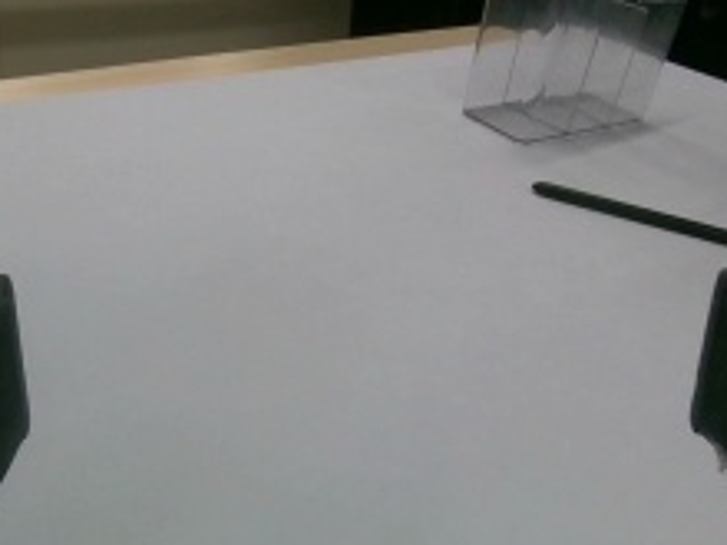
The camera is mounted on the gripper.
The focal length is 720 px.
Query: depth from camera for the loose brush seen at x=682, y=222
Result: ~38.5 centimetres
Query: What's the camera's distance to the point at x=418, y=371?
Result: ~26.3 centimetres
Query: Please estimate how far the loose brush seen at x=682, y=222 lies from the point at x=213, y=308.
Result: ~25.0 centimetres
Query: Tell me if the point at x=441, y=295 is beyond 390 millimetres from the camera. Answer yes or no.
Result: No
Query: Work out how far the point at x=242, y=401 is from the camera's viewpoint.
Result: ~23.7 centimetres
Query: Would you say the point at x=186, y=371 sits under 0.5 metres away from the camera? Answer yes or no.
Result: Yes
